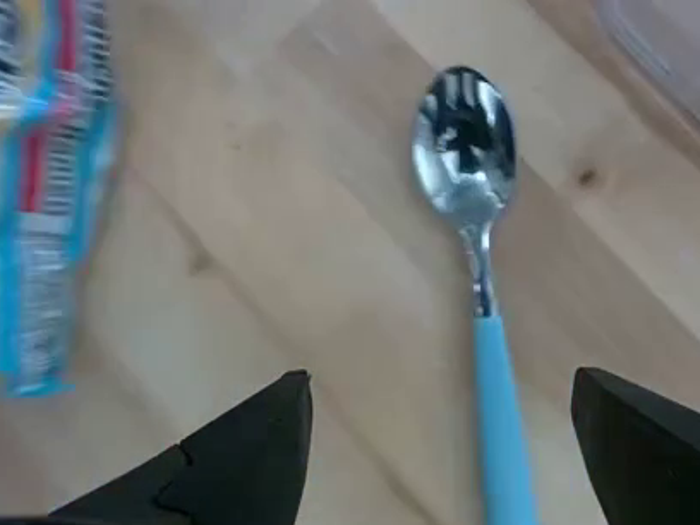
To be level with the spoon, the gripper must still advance 0.067 metres.
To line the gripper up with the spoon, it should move 0.007 metres to the right and 0.044 metres up.
